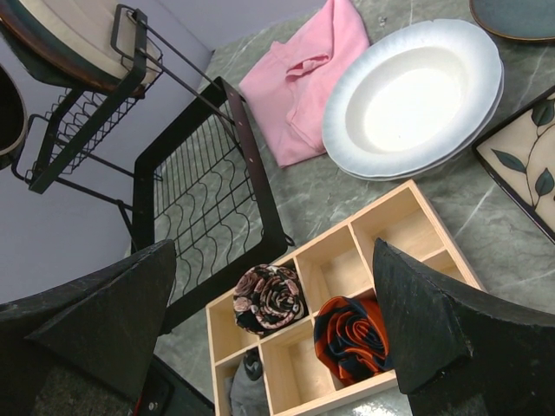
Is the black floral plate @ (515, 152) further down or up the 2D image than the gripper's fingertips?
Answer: In the 2D image, the black floral plate @ (515, 152) appears further up.
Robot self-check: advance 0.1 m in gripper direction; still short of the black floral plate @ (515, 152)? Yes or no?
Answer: Yes
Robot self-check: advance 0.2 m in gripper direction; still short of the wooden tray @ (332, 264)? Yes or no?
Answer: No
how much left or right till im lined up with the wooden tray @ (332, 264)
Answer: Maybe 0.063 m right.
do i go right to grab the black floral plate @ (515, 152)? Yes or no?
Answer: Yes
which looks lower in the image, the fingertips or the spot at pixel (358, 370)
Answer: The spot at pixel (358, 370) is lower in the image.
